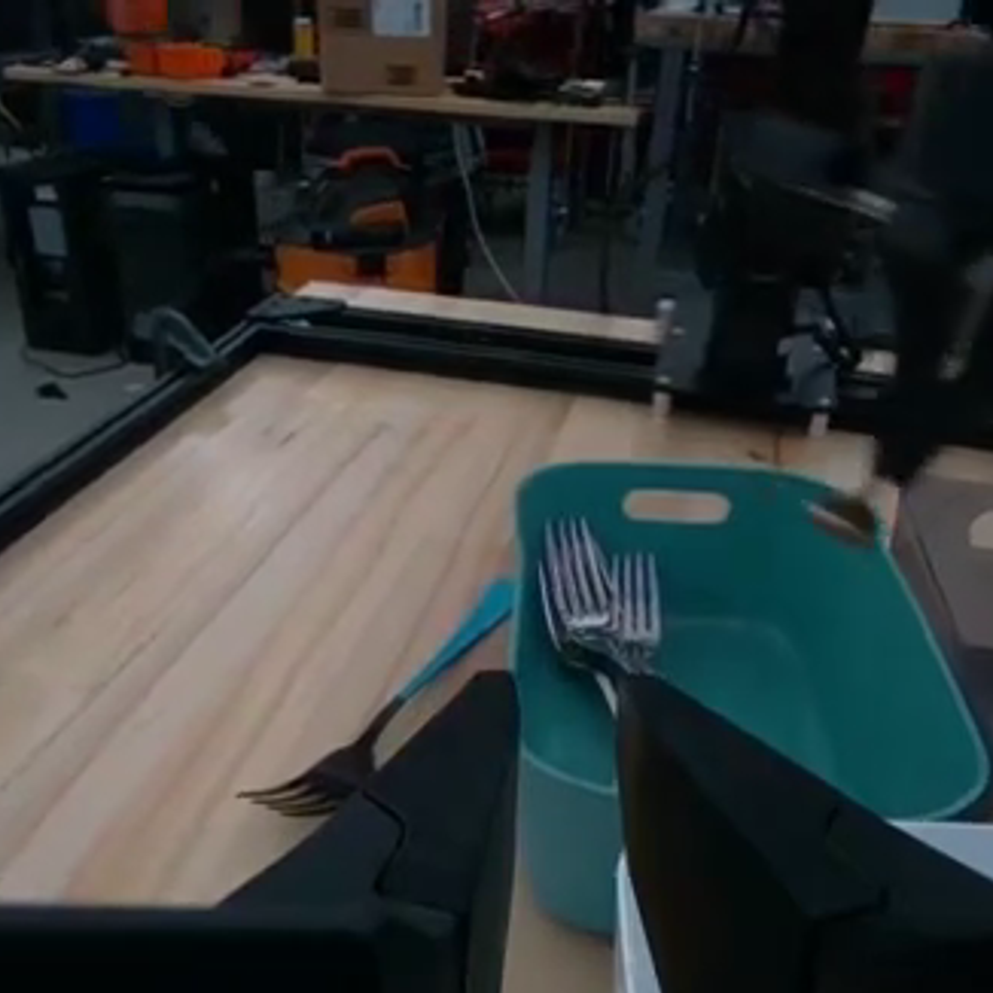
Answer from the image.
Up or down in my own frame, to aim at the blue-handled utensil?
Down
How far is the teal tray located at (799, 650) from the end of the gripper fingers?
0.368 meters
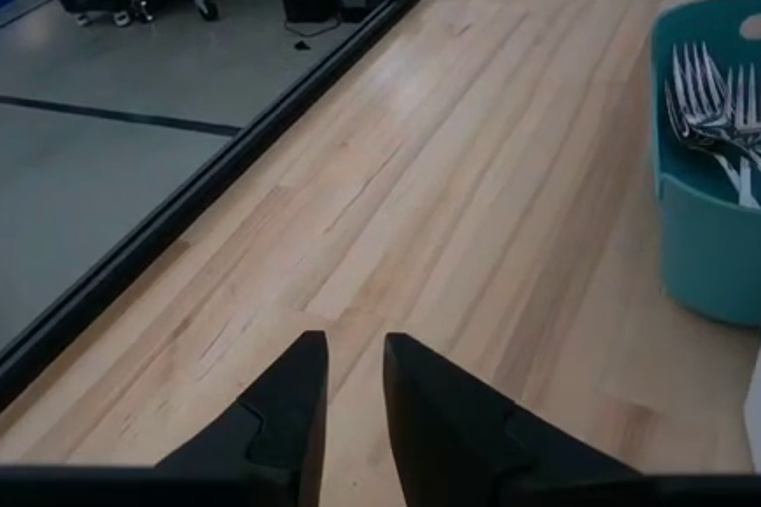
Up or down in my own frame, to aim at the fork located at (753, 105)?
Up
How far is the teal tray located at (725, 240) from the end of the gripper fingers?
0.209 meters
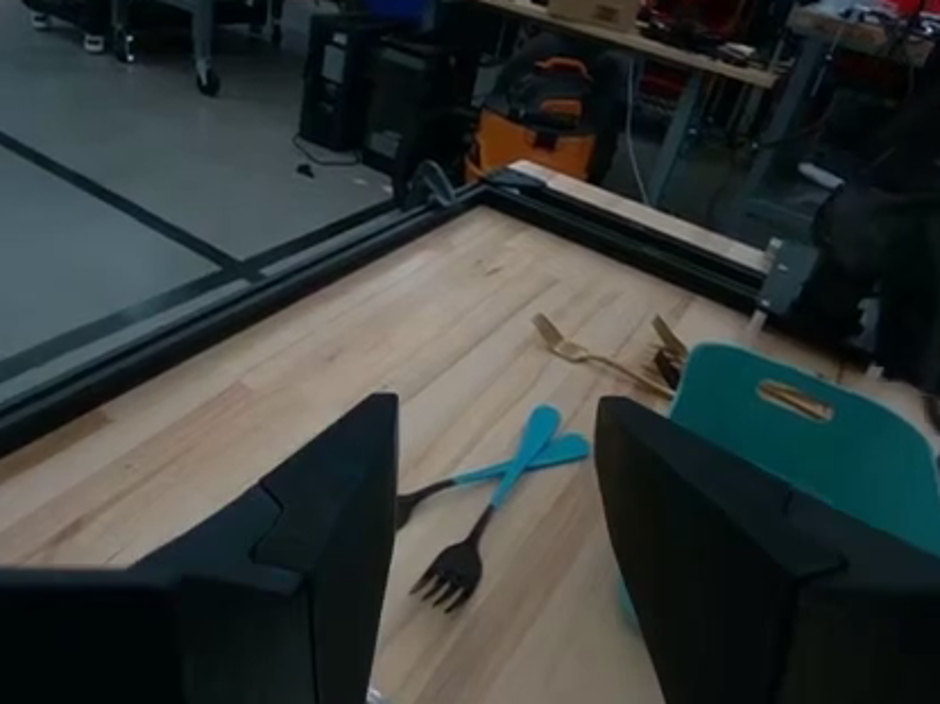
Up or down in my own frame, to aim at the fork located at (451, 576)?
Down
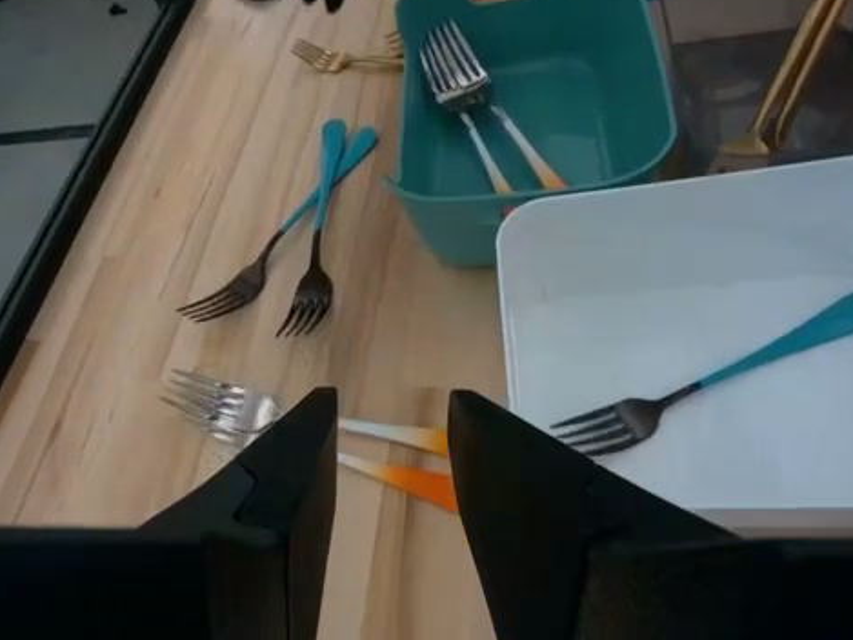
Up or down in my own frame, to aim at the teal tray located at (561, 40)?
Up
